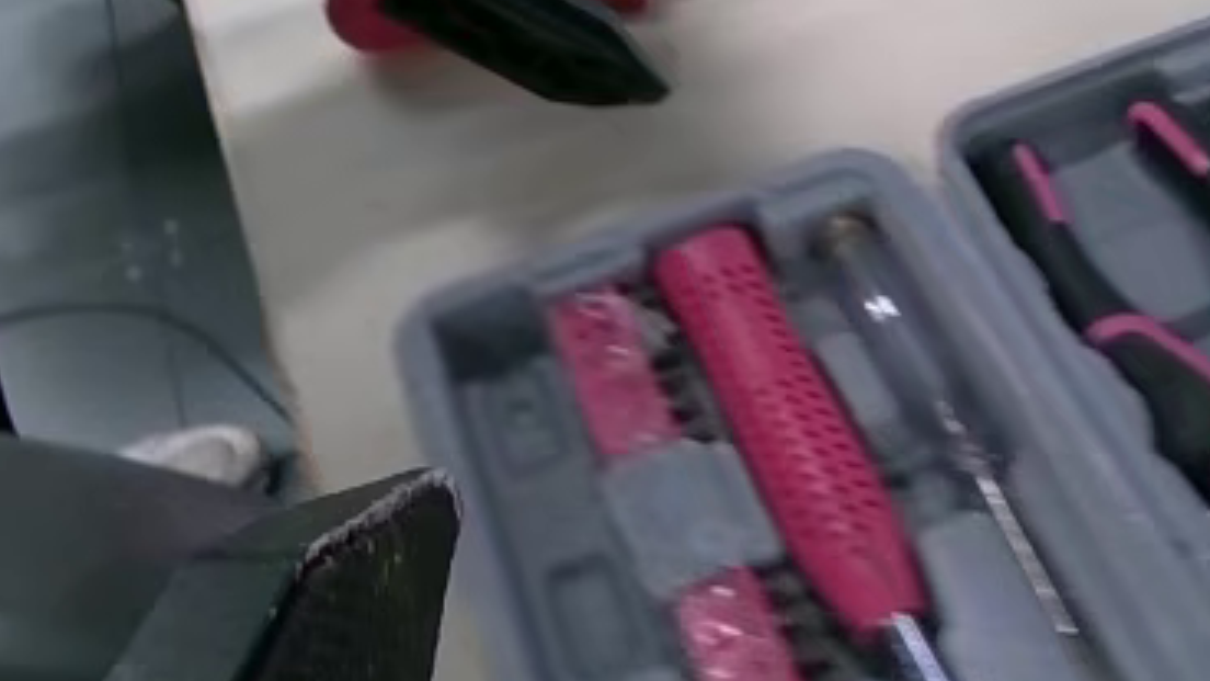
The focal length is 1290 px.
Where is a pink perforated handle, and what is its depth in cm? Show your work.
Position in the image: (803, 452)
Endpoints: (745, 455), (840, 409)
Apparent size = sqrt((840 - 745)**2 + (455 - 409)**2) = 106 px
Actual size ~ 2.2 cm
Distance = focal length * actual size / apparent size = 1290 * 2.2 / 106 = 26.8 cm
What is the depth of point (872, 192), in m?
0.292
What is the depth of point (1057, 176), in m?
0.299
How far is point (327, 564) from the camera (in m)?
0.078
